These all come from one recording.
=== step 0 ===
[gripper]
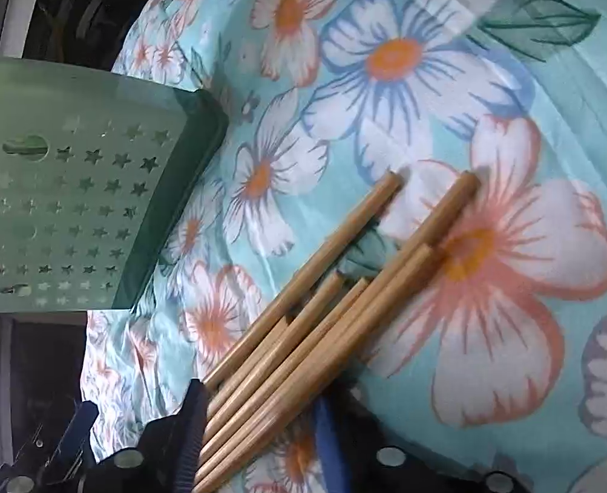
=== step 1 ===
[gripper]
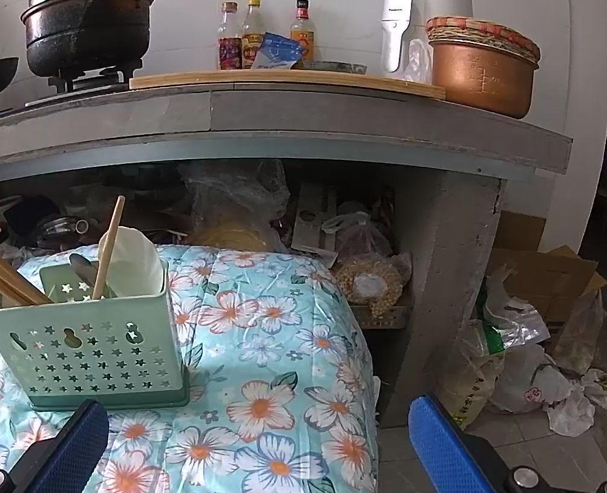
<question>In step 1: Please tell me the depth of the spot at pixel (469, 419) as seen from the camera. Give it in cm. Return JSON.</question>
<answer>{"estimate_cm": 83.5}</answer>
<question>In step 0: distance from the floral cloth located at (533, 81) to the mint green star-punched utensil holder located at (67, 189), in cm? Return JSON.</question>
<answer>{"estimate_cm": 21.1}</answer>
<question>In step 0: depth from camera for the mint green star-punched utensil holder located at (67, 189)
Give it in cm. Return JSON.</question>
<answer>{"estimate_cm": 17.5}</answer>
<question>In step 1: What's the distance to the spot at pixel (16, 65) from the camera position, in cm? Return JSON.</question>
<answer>{"estimate_cm": 69.2}</answer>
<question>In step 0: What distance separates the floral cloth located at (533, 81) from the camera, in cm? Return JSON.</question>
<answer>{"estimate_cm": 6.5}</answer>
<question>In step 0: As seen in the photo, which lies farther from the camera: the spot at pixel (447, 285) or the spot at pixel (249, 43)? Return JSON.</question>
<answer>{"estimate": "spot at pixel (249, 43)"}</answer>
